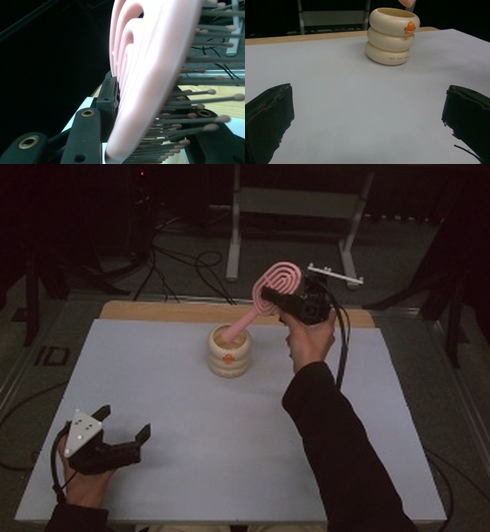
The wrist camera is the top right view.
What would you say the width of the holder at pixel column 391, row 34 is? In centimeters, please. 9.6
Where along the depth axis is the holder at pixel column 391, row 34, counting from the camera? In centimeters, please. 29.1
